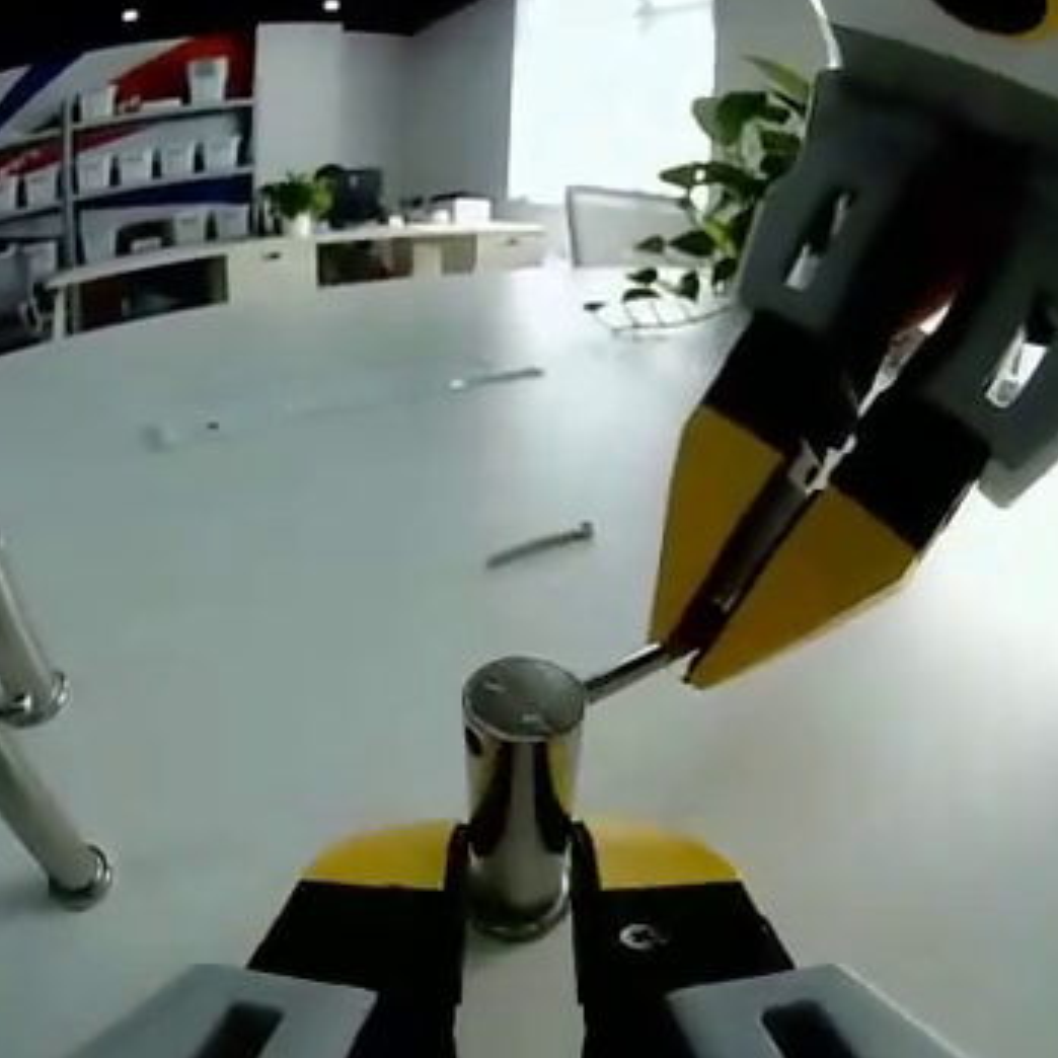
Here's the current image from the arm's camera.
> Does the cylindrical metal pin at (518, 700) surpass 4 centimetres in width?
No
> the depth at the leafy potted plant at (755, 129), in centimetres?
Around 65.3 centimetres
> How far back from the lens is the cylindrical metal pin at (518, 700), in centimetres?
Around 10.0 centimetres
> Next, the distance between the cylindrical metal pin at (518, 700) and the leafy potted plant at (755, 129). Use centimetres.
Around 84.0 centimetres
